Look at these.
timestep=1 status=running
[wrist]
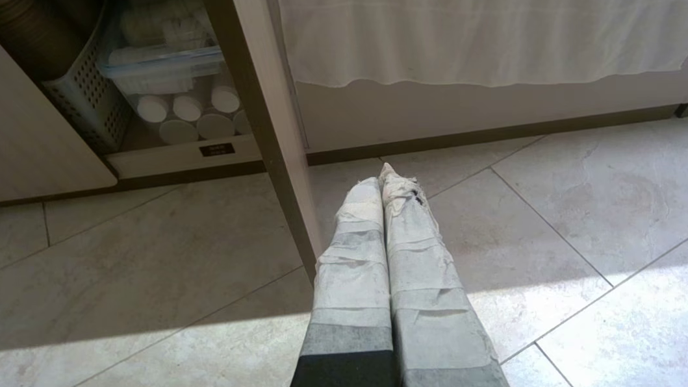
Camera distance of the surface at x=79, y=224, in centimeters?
95.2 cm
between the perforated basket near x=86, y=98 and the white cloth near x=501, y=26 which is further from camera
the perforated basket
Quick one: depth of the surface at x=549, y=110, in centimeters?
91.6 cm
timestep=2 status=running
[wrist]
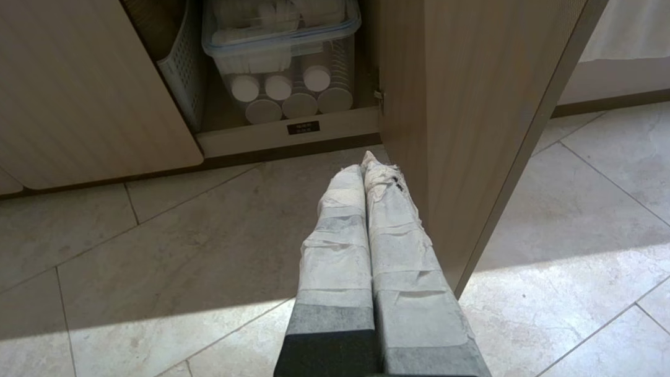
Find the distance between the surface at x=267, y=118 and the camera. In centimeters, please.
91.2 cm
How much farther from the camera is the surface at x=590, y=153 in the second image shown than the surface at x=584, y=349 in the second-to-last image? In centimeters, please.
23.3 cm
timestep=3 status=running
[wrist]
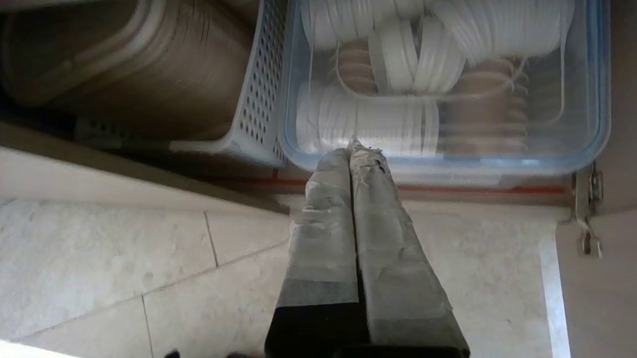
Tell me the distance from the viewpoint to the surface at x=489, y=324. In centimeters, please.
58.0 cm
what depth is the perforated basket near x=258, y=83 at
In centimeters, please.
49.1 cm
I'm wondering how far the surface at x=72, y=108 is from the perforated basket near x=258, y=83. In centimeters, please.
22.3 cm
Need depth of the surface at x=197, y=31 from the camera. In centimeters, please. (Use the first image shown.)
84.0 cm
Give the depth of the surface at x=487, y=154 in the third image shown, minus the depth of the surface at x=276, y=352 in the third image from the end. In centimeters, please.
-39.4 cm
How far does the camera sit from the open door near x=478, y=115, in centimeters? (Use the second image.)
41.7 cm
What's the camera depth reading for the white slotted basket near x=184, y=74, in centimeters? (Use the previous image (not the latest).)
84.6 cm
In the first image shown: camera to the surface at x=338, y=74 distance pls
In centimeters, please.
76.6 cm
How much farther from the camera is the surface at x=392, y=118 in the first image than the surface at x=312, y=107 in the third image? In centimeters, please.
48.3 cm
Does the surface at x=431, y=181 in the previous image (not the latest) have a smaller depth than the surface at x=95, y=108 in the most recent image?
no
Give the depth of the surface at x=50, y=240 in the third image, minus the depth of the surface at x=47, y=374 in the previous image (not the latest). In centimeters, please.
16.8 cm
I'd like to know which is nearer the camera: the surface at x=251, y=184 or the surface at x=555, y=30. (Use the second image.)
the surface at x=555, y=30
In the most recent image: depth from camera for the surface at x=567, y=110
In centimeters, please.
32.9 cm
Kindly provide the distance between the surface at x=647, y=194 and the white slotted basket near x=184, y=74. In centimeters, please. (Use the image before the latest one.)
101.5 cm
